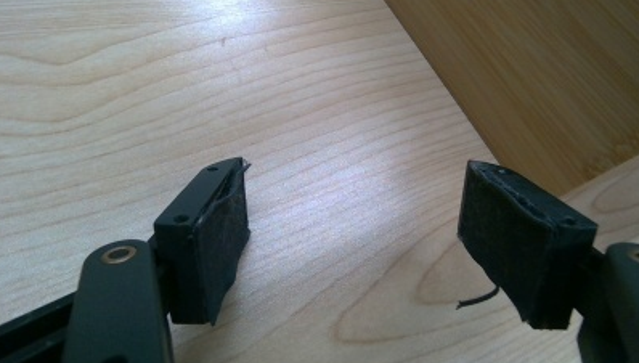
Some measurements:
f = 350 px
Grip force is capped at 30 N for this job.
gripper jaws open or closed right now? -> Open.
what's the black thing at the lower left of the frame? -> It's one of the gripper's fingers.
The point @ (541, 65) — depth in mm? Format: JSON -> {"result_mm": 115}
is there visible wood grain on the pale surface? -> Yes, there is.
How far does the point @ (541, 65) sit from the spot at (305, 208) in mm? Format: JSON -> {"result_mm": 92}
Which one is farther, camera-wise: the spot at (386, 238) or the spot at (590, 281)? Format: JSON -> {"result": "spot at (386, 238)"}
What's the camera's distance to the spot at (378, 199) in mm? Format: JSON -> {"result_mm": 120}
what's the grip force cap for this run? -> The grip force cap is 30 N.
